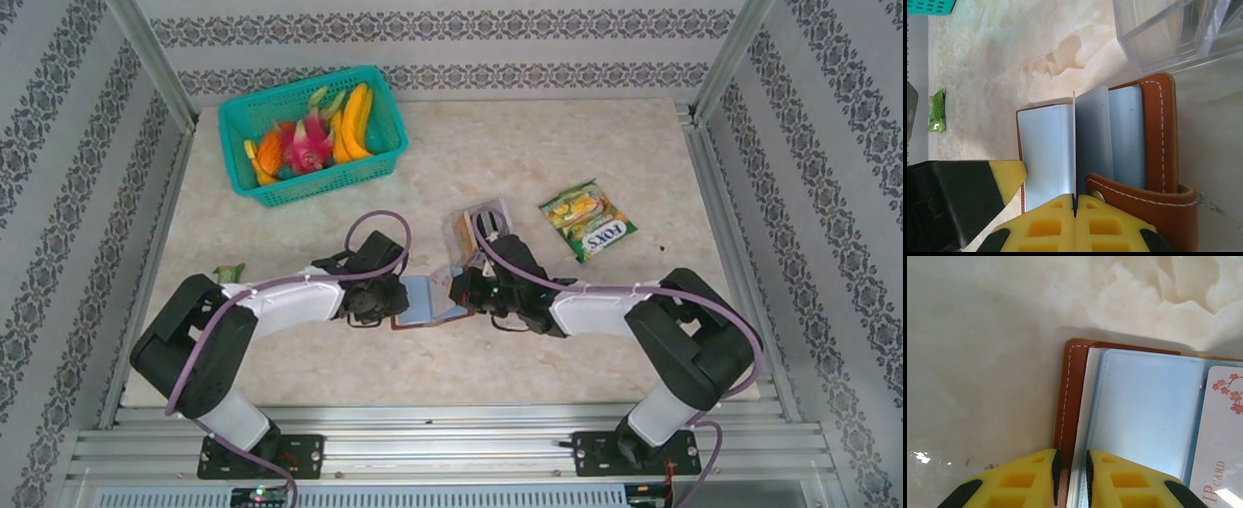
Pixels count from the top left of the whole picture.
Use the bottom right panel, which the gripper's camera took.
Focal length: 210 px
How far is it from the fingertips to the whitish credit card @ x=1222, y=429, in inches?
About 2.9 inches
